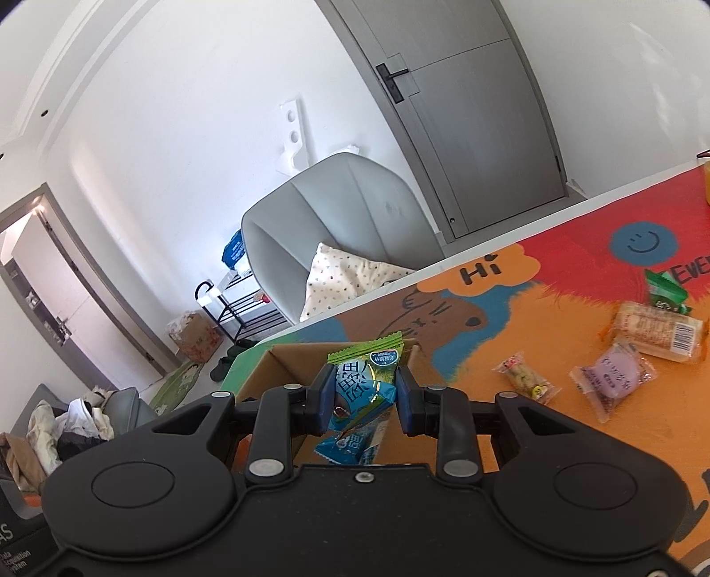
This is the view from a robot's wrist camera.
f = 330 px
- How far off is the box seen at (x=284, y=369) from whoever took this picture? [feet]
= 1.0
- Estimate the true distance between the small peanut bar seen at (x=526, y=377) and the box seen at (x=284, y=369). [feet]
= 0.7
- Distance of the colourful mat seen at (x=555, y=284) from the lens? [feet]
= 1.0
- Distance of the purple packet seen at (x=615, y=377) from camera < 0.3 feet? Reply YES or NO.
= NO.
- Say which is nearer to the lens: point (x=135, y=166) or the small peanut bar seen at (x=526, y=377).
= small peanut bar seen at (x=526, y=377)
